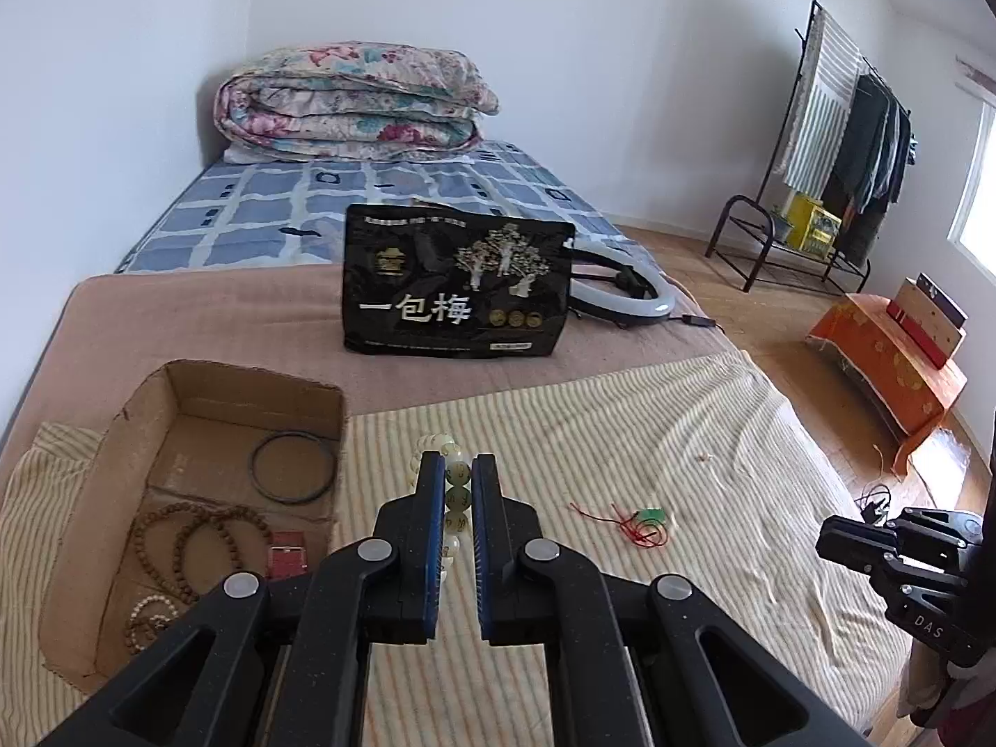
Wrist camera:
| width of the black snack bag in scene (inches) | 6.0 |
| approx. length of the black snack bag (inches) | 9.1 |
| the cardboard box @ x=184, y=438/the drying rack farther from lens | drying rack |
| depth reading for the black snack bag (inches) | 16.7 |
